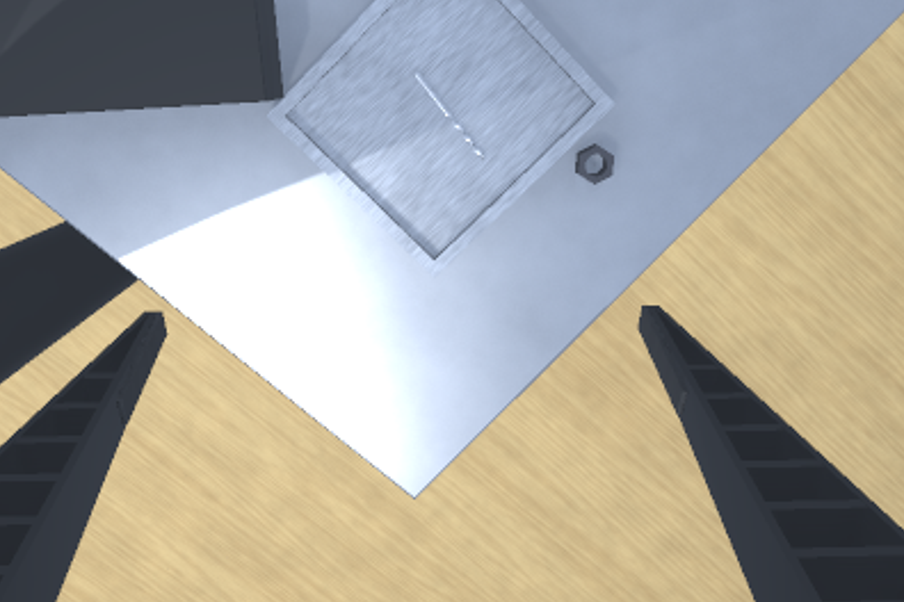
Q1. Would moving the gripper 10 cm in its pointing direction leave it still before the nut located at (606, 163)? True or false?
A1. True.

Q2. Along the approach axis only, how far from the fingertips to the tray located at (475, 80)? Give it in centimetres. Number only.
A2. 26.1

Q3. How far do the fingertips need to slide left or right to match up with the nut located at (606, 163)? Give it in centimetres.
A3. right: 11.4

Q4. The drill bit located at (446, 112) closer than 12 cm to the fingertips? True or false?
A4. False.

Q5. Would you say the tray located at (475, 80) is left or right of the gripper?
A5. right

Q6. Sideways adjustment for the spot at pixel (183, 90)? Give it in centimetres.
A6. left: 10.8

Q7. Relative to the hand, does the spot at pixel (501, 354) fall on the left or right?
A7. right

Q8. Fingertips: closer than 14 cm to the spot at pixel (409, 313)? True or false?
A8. False.

